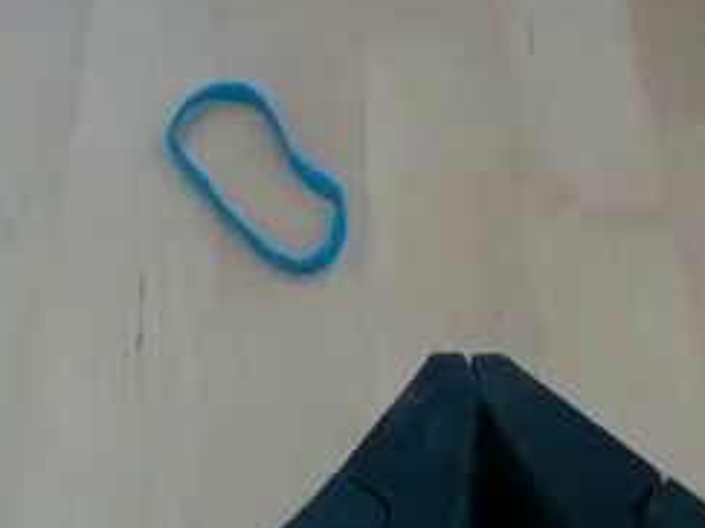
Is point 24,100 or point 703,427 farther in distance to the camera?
point 24,100

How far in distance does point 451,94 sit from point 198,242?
0.10 meters

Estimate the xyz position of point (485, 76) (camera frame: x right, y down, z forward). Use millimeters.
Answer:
(44, -62, 312)

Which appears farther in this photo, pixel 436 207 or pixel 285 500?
pixel 436 207

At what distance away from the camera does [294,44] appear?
0.31 metres

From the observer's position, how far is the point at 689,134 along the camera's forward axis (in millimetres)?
305

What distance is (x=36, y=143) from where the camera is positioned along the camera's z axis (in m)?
0.29

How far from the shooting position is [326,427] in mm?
254

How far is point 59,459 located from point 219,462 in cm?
4.1

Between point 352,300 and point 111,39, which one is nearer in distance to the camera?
point 352,300

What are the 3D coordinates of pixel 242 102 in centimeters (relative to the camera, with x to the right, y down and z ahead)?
(-3.6, -5.2, 30.2)

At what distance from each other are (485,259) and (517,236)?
0.01 m

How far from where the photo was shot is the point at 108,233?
27.8 cm

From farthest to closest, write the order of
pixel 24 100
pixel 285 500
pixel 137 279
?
1. pixel 24 100
2. pixel 137 279
3. pixel 285 500

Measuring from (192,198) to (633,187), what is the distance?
0.14 m

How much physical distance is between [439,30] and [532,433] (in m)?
0.26

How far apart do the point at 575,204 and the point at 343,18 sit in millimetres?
102

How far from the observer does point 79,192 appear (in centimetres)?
28.4

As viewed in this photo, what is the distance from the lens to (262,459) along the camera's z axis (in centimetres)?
24.9

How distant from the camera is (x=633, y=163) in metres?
0.30

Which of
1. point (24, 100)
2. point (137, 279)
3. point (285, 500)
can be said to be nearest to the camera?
point (285, 500)

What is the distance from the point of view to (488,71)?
313 millimetres

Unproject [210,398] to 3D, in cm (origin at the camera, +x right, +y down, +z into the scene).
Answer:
(-3.9, 3.6, 25.6)
